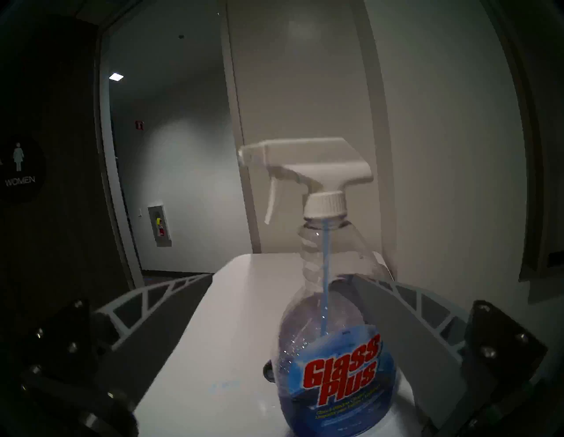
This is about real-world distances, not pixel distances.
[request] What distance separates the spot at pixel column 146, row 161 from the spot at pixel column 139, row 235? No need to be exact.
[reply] 1.3 m
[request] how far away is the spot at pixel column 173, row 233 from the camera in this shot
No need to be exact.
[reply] 3.0 m
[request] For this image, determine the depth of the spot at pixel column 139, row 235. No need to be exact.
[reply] 3.4 m
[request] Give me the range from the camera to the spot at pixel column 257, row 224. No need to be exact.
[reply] 0.8 m
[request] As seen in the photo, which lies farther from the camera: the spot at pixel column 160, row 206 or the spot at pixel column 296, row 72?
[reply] the spot at pixel column 160, row 206
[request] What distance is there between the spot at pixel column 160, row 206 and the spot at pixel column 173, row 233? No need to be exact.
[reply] 0.4 m
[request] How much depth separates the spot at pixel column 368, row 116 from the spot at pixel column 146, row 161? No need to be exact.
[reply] 2.3 m
